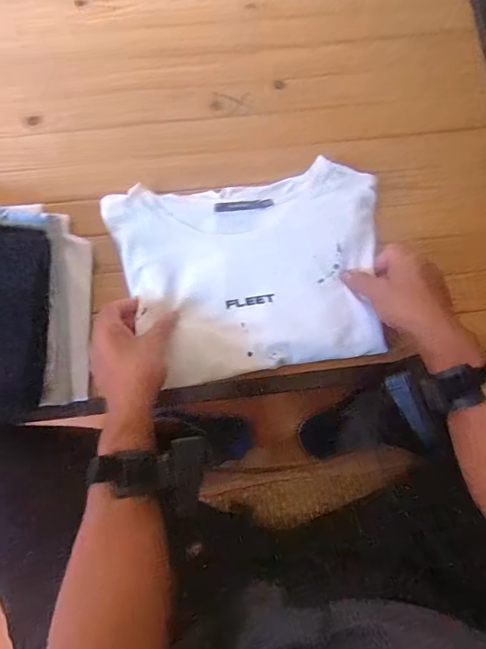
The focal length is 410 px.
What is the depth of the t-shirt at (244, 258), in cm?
48.8
